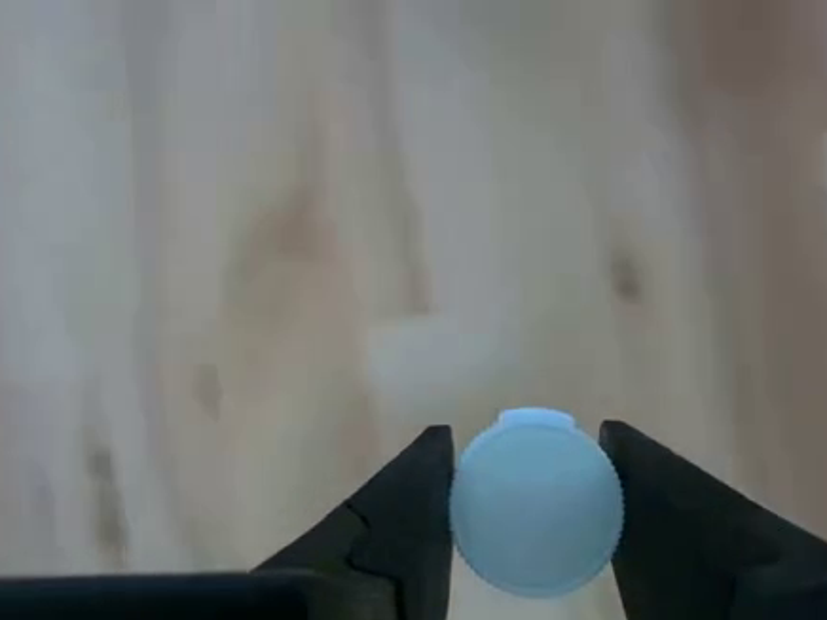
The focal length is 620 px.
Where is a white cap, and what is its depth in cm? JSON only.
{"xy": [537, 493], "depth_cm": 9.0}
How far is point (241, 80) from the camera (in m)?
0.175
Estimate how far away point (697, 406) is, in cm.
16.0
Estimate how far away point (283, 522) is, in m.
0.170
